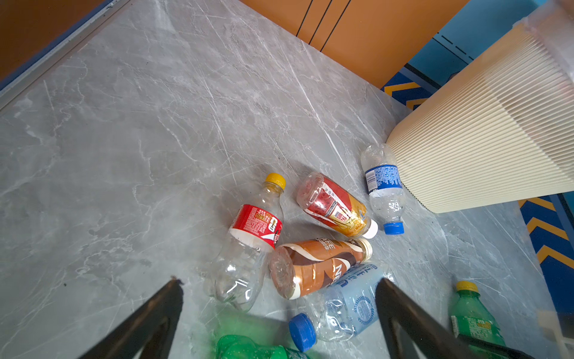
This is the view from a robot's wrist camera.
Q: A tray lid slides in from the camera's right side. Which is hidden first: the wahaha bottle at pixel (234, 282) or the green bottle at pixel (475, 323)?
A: the green bottle
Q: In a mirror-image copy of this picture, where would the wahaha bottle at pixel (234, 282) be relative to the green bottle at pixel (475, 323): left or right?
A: right
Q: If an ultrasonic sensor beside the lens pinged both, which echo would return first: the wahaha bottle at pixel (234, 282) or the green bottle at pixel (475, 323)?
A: the wahaha bottle
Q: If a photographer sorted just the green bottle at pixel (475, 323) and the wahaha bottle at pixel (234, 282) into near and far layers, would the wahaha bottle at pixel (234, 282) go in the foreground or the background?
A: the foreground
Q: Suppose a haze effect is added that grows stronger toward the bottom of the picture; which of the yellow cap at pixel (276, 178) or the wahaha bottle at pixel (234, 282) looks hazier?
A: the wahaha bottle
